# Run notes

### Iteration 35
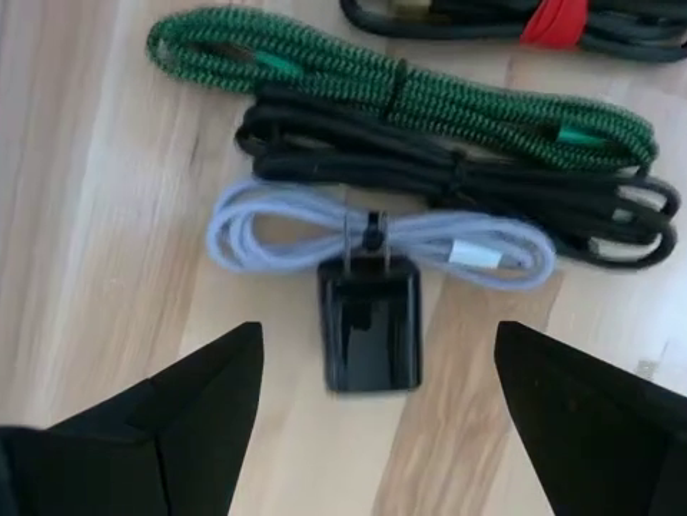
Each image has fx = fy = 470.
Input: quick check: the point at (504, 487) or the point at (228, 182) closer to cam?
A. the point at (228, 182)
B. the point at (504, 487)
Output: A. the point at (228, 182)

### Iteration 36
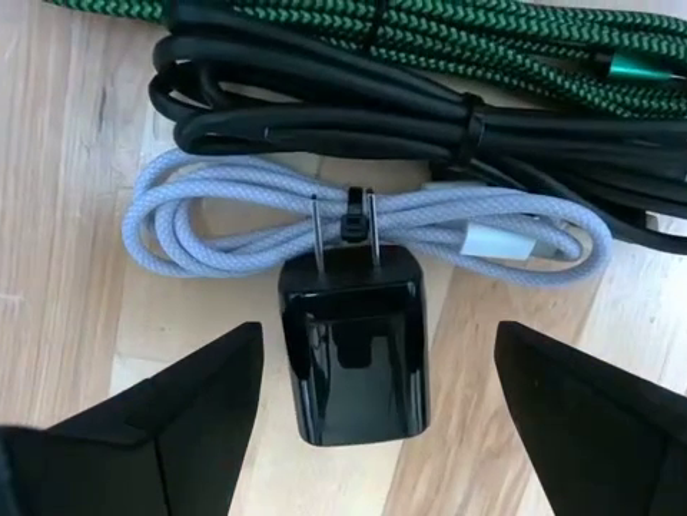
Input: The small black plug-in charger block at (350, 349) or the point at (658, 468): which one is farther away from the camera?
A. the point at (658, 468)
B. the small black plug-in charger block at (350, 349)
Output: B. the small black plug-in charger block at (350, 349)

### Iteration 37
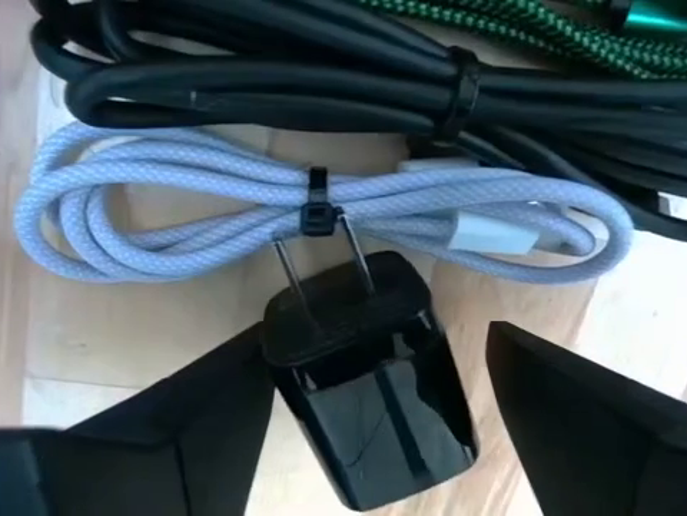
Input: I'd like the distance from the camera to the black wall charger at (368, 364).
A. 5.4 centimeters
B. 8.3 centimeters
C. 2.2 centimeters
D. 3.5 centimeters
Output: B. 8.3 centimeters
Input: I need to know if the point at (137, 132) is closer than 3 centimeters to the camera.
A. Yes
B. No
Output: B. No
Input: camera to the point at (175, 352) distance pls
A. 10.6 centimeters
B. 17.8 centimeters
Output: A. 10.6 centimeters
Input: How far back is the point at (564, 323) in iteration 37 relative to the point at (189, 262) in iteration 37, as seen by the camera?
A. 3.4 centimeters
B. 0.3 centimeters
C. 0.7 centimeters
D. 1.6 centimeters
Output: A. 3.4 centimeters
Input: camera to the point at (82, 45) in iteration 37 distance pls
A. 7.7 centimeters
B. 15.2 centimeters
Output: A. 7.7 centimeters
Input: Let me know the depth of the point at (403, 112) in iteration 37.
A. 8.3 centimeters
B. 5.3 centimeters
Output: A. 8.3 centimeters
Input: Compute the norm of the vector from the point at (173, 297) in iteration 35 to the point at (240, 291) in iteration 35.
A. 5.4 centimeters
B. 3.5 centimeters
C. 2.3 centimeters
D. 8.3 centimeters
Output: C. 2.3 centimeters
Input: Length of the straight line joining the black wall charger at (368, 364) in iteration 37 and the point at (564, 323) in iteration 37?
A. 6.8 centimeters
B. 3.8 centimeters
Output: A. 6.8 centimeters
